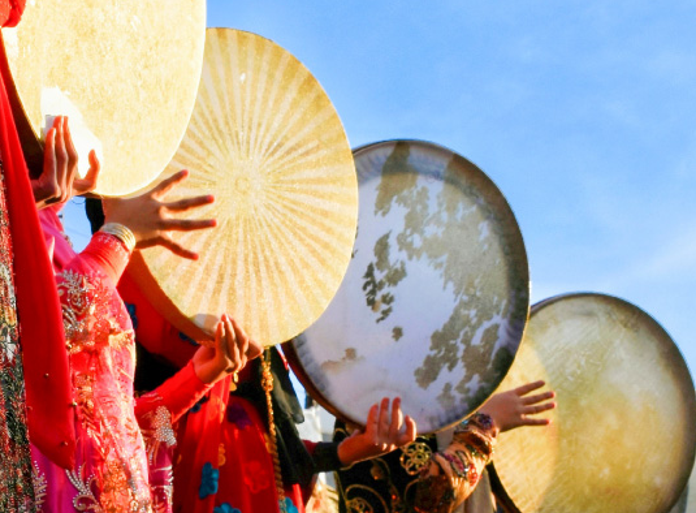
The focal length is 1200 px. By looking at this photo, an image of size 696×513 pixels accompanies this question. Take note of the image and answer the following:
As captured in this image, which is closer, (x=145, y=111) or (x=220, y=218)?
(x=145, y=111)

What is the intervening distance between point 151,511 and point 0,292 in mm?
823

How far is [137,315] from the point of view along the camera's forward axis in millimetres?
3695

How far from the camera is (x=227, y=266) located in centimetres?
346

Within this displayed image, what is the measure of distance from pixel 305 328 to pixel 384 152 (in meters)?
0.93

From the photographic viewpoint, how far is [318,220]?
12.4ft

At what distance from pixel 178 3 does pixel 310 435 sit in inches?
217

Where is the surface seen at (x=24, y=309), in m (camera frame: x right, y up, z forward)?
(-0.57, -0.09, 2.07)

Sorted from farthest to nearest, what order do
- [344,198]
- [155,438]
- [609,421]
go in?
[609,421] → [344,198] → [155,438]

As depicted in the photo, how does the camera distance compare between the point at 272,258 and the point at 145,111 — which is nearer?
the point at 145,111

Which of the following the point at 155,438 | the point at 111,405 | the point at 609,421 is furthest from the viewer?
the point at 609,421

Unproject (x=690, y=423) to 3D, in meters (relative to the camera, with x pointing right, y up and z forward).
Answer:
(1.53, -0.75, 5.52)

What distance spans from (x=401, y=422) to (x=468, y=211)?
0.89 meters

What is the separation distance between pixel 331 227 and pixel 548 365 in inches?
66.8

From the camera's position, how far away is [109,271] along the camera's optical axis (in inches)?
111

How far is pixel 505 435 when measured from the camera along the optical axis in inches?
186

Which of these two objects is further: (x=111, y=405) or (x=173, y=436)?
(x=173, y=436)

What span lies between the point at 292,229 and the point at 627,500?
227cm

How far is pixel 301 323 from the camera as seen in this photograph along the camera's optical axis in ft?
11.9

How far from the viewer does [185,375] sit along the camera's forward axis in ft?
10.8

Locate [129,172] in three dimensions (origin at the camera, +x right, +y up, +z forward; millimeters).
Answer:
(-513, 197, 2803)

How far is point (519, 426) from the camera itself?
15.2 ft

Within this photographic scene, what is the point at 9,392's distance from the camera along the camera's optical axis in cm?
179
